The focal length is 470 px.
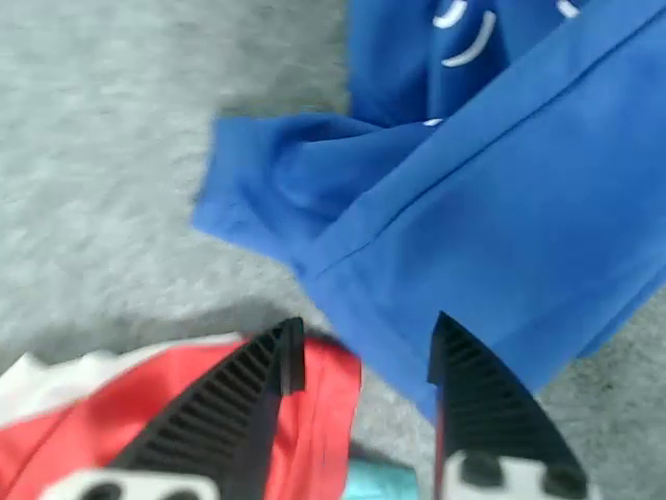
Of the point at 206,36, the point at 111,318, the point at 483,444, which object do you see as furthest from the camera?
the point at 111,318

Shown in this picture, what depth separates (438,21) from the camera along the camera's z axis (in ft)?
0.57

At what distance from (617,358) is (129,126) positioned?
233 mm

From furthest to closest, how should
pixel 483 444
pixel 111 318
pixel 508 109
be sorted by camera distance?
pixel 111 318 → pixel 508 109 → pixel 483 444

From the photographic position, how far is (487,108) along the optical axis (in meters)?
0.17

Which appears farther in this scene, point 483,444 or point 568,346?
point 568,346

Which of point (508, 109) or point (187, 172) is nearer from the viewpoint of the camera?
point (508, 109)

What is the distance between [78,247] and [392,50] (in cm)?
16.5

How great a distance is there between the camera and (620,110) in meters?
0.17

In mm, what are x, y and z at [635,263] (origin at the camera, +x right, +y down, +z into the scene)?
(117, 5, 182)

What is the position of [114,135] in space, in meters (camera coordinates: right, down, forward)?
(-0.095, -0.050, 0.206)

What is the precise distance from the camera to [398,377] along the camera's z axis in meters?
0.21

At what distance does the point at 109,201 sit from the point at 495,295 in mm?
173

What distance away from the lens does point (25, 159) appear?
21.3 cm

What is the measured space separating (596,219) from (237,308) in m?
0.15

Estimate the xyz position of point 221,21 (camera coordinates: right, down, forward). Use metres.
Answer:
(-0.045, -0.093, 0.190)

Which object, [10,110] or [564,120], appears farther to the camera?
[10,110]

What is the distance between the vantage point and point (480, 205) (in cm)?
18.5

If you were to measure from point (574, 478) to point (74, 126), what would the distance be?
0.725ft

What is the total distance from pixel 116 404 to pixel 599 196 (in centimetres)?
20.5

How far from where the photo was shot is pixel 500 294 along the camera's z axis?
0.19 m

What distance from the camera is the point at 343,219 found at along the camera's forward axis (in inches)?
7.40

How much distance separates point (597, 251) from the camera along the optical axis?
0.602ft
